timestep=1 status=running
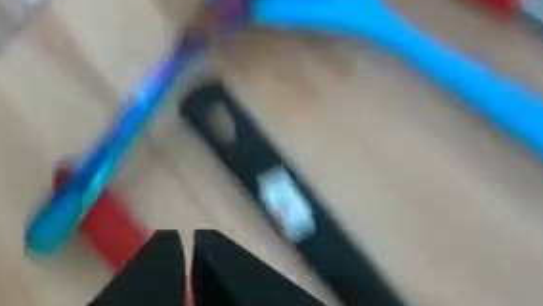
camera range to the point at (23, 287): 27.7cm.
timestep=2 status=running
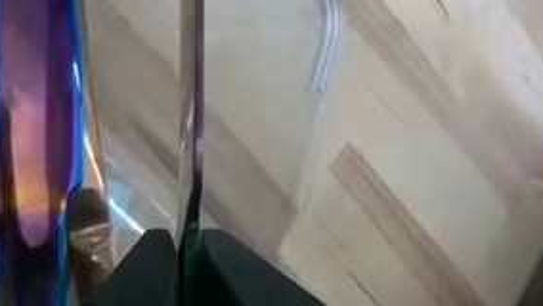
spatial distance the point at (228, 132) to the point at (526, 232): 13.5cm.
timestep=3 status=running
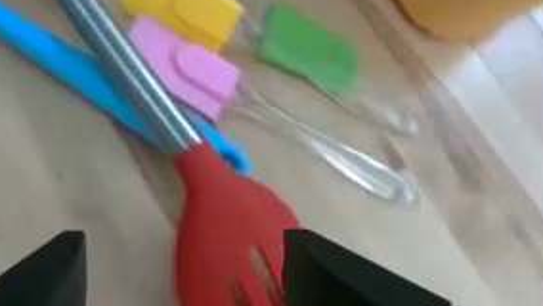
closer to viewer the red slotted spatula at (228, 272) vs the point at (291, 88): The red slotted spatula at (228, 272).
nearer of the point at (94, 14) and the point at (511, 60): The point at (94, 14).
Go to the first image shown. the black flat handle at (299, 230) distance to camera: 25.3cm.
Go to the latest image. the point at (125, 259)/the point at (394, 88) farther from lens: The point at (394, 88).
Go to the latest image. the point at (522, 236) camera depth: 37.5cm.
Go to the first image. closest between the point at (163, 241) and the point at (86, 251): The point at (163, 241).
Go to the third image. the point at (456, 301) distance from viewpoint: 34.5cm.
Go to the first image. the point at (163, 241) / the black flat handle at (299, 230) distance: 16.0cm.
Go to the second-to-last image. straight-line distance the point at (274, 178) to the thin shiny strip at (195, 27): 5.0cm.
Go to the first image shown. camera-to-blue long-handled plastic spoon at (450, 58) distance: 25.4cm.
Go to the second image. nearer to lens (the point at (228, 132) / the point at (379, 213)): The point at (228, 132).
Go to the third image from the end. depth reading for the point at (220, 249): 9.5cm.
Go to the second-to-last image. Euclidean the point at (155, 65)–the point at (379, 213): 9.1cm.
